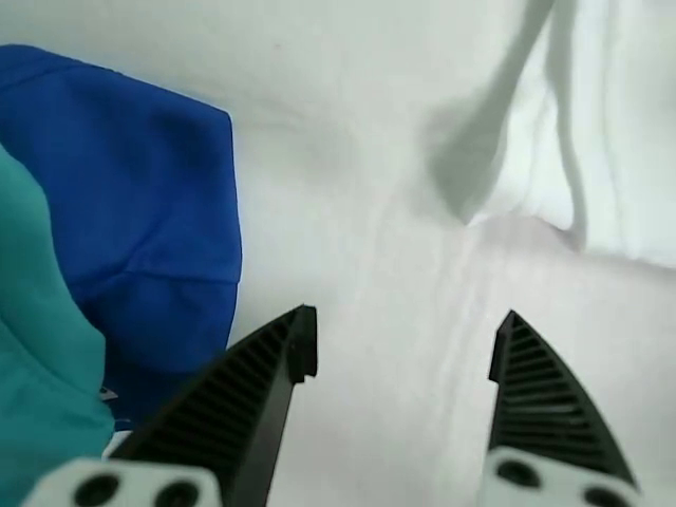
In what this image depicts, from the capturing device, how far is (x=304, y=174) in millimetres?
170

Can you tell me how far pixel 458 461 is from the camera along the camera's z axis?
0.22m

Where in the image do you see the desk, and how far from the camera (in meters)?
(370, 158), 0.168 meters

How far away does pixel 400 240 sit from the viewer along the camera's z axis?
0.18 m

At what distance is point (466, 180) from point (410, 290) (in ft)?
0.16

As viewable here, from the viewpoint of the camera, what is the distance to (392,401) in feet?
0.68

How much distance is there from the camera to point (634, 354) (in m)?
0.20

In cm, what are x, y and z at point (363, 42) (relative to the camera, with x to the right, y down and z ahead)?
(0.8, -6.7, 15.2)

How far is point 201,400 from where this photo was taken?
0.10m

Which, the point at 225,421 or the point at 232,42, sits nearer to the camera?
the point at 225,421

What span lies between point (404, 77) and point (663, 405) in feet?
0.58

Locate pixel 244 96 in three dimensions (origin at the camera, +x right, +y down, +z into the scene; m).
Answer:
(-0.031, -0.052, 0.159)

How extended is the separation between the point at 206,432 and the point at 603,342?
168 mm

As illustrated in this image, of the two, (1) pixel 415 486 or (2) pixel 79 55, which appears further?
(1) pixel 415 486

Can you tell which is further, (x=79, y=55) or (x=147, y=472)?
(x=79, y=55)

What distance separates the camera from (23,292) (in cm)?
13.7

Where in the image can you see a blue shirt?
(127, 211)

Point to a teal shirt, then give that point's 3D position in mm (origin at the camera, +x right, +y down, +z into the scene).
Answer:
[37, 349], at (-90, 29, 143)

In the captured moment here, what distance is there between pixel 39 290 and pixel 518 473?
13.4cm

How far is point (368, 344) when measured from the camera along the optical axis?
0.647 feet
